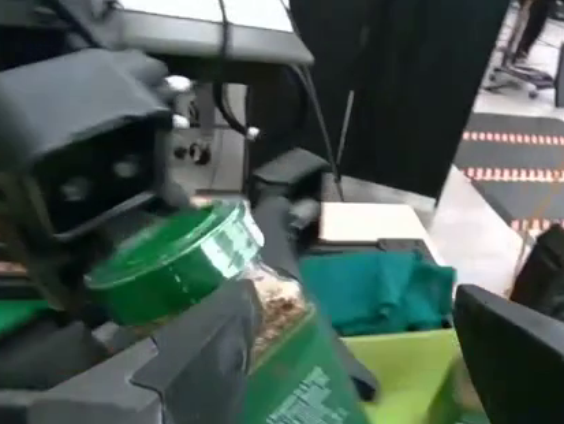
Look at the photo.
Between the spot at pixel (391, 22) and the green-lidded jar seen at (194, 256), the more distant from the lens is the spot at pixel (391, 22).
The camera is separated from the spot at pixel (488, 218) by 7.5 feet.
Along the camera's viewing axis, the spot at pixel (417, 259) is 1.4 feet out.
Straight-line distance, the green-lidded jar seen at (194, 256) to the spot at pixel (422, 404): 1.0 feet.
Ranking the spot at pixel (422, 404) and the spot at pixel (497, 17) by depth, the farther comes out as the spot at pixel (497, 17).
The spot at pixel (495, 286) appears at a camera distance of 6.0 feet.
